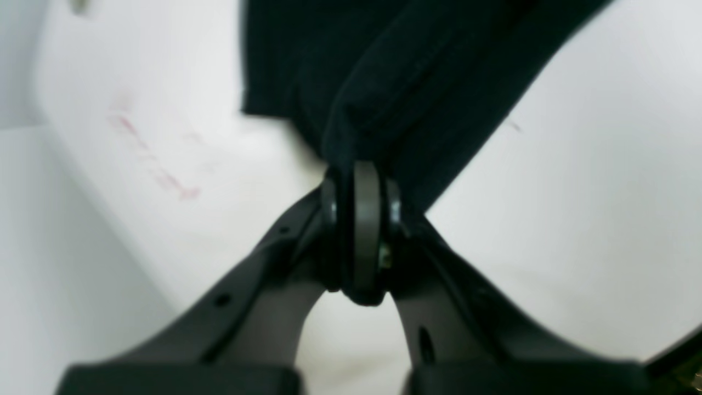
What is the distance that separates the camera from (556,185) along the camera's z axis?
0.188 metres

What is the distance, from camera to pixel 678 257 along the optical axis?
16.9 centimetres

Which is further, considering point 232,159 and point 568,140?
point 232,159

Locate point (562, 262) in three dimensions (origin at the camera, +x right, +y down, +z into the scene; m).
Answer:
(0.138, 0.041, 0.198)

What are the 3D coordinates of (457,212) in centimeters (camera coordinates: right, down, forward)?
(7.5, 0.9, 22.2)

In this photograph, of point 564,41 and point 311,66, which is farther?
point 311,66

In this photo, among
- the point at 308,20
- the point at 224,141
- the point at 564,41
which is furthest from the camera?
the point at 224,141

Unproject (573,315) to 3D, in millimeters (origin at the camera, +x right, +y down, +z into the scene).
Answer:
(149, 79, 203)

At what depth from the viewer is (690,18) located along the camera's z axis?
0.140 metres

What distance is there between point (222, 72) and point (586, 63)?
29.9 centimetres

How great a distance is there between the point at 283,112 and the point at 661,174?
263 mm

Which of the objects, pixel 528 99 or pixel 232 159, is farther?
pixel 232 159

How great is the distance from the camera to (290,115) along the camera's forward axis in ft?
0.855

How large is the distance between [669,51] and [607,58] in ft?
0.084

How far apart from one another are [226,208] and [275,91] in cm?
16.1

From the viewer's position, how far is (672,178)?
0.160 meters

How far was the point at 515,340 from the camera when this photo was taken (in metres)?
0.053

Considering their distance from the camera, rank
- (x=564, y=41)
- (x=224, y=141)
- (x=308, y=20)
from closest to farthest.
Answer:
1. (x=564, y=41)
2. (x=308, y=20)
3. (x=224, y=141)

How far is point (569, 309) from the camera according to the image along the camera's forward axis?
8.01 inches

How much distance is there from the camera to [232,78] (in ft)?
0.963

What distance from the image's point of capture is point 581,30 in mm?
161

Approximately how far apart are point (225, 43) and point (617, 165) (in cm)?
32.8

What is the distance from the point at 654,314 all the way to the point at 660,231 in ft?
0.179
